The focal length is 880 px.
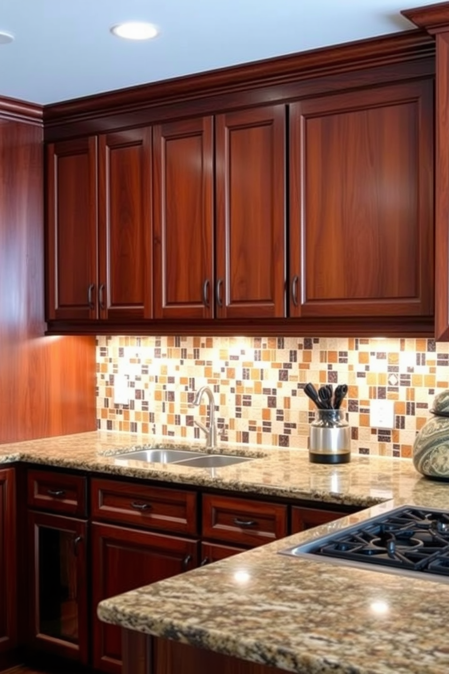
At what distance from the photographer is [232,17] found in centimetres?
283

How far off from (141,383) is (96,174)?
997 millimetres

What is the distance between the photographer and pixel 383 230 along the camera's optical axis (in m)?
3.11

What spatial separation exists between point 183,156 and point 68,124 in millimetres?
688

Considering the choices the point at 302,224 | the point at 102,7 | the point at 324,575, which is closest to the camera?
the point at 324,575

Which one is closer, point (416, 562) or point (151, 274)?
point (416, 562)

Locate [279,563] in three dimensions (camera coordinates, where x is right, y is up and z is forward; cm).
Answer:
(12, -49, 188)

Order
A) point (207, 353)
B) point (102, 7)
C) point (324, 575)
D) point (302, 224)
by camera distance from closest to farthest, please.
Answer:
point (324, 575)
point (102, 7)
point (302, 224)
point (207, 353)

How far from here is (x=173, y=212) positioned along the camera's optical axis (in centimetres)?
366

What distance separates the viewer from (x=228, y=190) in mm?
3484

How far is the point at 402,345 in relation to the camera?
3.39 metres

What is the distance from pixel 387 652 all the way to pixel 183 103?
2.71 meters

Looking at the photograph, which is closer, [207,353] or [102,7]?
[102,7]

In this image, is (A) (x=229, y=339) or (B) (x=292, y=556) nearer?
(B) (x=292, y=556)

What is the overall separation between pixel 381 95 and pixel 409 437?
129 centimetres

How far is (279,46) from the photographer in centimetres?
316

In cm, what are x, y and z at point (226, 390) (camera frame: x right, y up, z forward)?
(1, -24, 387)

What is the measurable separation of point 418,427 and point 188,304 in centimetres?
105

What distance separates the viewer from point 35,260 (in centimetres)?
406

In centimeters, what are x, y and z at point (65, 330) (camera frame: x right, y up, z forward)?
(-73, 3, 404)

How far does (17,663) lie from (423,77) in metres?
2.82

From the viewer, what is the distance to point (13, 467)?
3625 millimetres

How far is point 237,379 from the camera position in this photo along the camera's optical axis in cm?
383
